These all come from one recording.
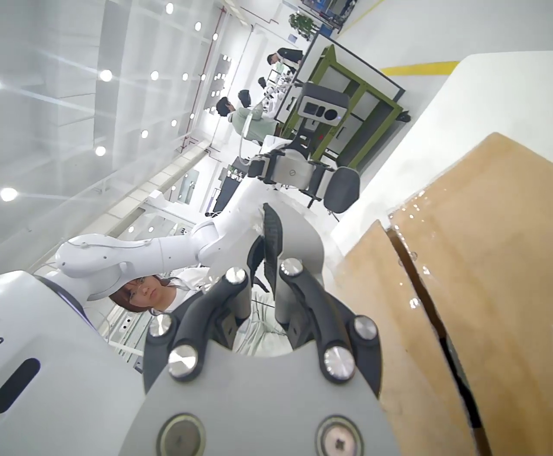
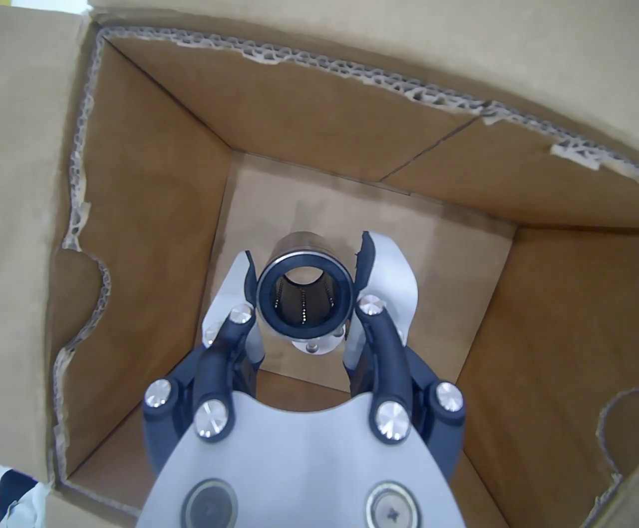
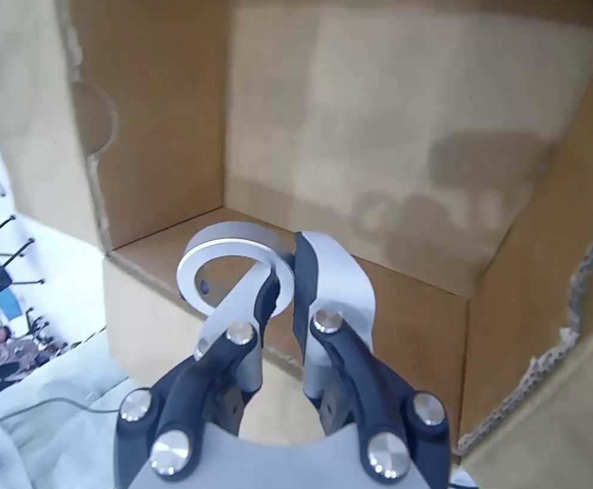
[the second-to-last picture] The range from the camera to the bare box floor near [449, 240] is 22.7 cm.
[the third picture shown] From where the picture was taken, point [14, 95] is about 21.3 cm away.
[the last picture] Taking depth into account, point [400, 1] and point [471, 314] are 23.9 cm apart.
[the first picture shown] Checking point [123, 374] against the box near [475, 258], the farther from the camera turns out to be point [123, 374].
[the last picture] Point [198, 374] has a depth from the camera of 7.2 cm.
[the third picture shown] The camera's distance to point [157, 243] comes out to 26.8 cm.
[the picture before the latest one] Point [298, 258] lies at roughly 10.6 cm from the camera.
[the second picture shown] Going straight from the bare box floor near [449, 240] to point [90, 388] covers 29.2 cm.
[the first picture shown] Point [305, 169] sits 28.9 cm from the camera.
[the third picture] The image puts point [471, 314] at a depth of 22.4 cm.
